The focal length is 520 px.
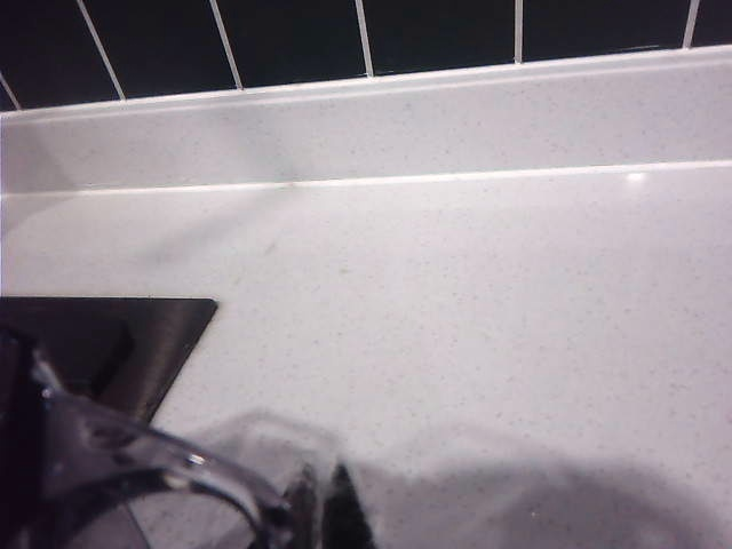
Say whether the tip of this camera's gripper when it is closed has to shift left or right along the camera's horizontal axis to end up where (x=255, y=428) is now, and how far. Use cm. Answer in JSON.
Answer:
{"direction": "left", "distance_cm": 3.2}

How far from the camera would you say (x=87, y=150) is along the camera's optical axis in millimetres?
332

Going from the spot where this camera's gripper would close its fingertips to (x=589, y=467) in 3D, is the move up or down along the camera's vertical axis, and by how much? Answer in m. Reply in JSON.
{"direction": "down", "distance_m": 0.020}

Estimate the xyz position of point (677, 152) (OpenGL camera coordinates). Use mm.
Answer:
(155, 61, -266)

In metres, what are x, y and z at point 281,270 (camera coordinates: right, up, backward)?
(-0.044, 0.001, -0.253)

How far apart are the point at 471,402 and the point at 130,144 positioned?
0.27 metres

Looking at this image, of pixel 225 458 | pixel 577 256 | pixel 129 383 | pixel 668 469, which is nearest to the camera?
pixel 668 469

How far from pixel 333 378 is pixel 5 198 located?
31.3 cm

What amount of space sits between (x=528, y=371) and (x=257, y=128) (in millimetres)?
207

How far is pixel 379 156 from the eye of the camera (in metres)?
0.30

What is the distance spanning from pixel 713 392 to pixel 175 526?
0.17 metres

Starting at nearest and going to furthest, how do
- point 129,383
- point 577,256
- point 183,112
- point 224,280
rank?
1. point 129,383
2. point 577,256
3. point 224,280
4. point 183,112

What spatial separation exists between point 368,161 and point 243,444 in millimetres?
180

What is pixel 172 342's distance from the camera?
21.6cm

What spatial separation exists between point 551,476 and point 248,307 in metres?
0.14

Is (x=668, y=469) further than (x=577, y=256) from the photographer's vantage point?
No

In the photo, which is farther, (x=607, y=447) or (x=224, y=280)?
(x=224, y=280)

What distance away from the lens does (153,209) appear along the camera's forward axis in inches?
12.75

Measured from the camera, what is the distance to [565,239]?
0.24 metres

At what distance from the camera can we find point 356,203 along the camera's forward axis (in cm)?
29.4

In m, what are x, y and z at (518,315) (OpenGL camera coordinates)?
(0.058, -0.017, -0.206)

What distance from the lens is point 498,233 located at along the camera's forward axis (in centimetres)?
25.1

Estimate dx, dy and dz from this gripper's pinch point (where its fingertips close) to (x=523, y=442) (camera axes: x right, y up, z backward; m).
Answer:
(0.056, -0.015, -0.066)

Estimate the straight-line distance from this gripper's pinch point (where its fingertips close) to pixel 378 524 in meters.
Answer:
0.06

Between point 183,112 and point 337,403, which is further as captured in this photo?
point 183,112

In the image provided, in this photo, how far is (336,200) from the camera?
0.30 m

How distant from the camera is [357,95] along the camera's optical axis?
0.28 m
